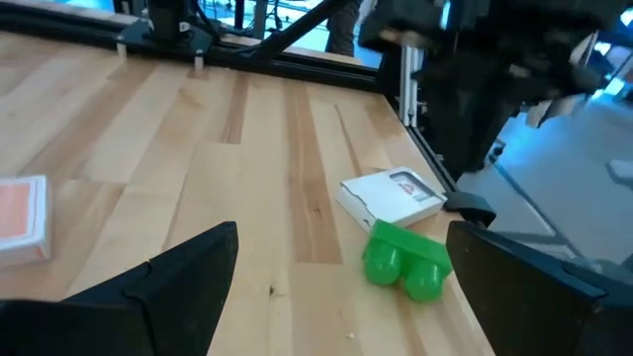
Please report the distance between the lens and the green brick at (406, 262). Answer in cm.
23.5 cm
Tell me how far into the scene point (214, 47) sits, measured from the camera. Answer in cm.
50.2 cm
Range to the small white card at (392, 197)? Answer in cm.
29.6 cm
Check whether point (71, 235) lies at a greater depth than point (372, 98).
nope
